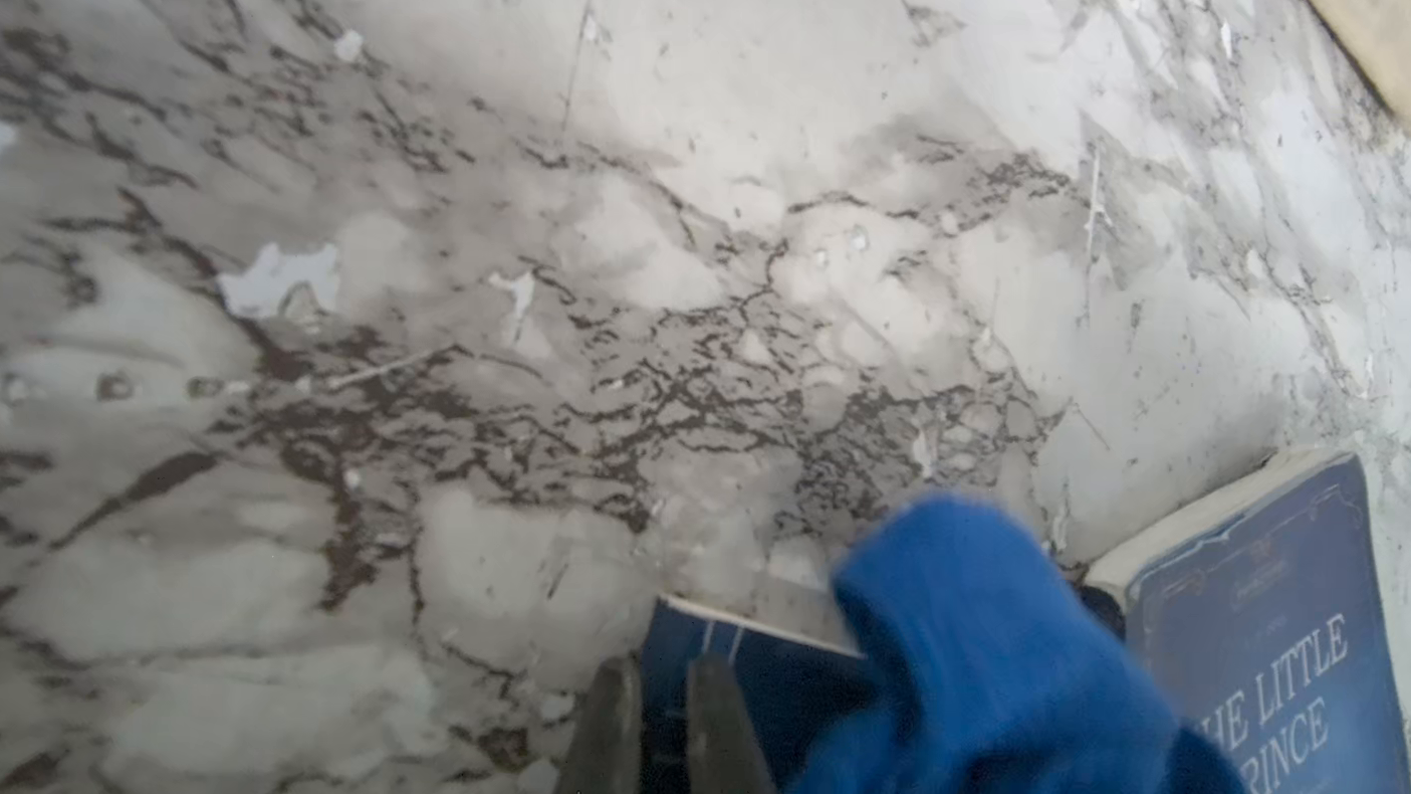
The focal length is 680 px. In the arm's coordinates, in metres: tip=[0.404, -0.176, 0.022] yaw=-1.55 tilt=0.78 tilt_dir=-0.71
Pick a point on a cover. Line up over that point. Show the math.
Cover: at (760, 658)
Spot straight below the gripper: (647, 684)
Error right in the picture ≈ 0.014 m
Error up in the picture ≈ 0.003 m
Picture right, in the arm's axes = (cos(yaw), sin(yaw)) = (cos(-1.55), sin(-1.55)) = (0.021, -1.000)
Picture up, in the arm's axes = (-sin(yaw), cos(yaw)) = (1.000, 0.021)
Move = error right × picture right + error up × picture up = 0.014 × (0.021, -1.000) + 0.003 × (1.000, 0.021) = (0.003, -0.014) m
Target = tip + move = (0.404, -0.176) + (0.003, -0.014) = (0.407, -0.190) m
Length of the move = √(0.003² + (-0.014)²) = 0.014 m
Lined up before moving (within 0.02 m)? 0.014 < 0.02, so yes
